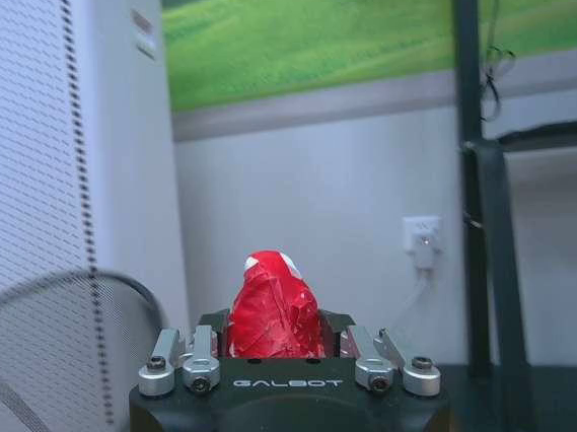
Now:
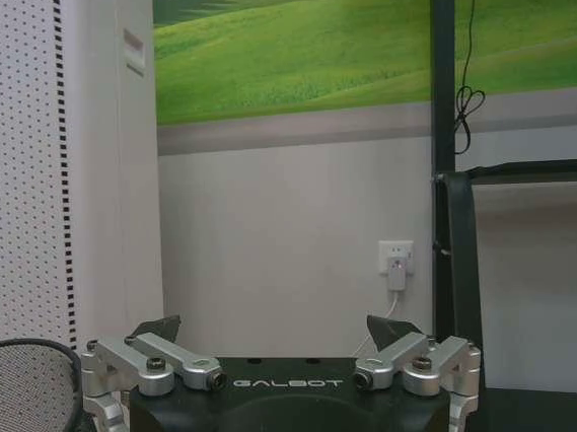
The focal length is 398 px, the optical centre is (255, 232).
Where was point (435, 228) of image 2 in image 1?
[464, 201]
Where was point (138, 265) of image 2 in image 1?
[160, 253]
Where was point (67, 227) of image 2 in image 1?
[87, 216]
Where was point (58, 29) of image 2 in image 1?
[66, 12]
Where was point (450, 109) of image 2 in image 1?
[475, 75]
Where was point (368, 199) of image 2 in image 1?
[391, 175]
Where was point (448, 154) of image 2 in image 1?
[476, 122]
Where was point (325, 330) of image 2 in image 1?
[351, 312]
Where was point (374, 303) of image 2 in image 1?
[402, 283]
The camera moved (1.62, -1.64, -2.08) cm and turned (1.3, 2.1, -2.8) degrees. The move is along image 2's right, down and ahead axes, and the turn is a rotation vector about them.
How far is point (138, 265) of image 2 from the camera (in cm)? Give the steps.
Same point in image 1: (160, 253)
Lens distortion: small
With the camera's turn undone = (160, 253) rotated by (-1.3, -2.1, 2.8) degrees = (143, 257)
Disparity in y = 257 - 265 = -8 px, too small to triangulate
Depth ≈ 78.0 cm
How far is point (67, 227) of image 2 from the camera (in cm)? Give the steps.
Same point in image 1: (87, 216)
Lens distortion: small
With the camera's turn undone = (87, 216) rotated by (-1.3, -2.1, 2.8) degrees = (70, 216)
Disparity in y = 216 - 227 = -11 px
Pixels from centre = 216 - 232 = -16 px
Depth = (focal length × move down - pixels from centre × move ahead) / disparity = (398 × (-1.64) - (-16) × (-2.08)) / (-11) = (-652.72 - 33.28) / (-11) = -686 / (-11) = 62.4 cm
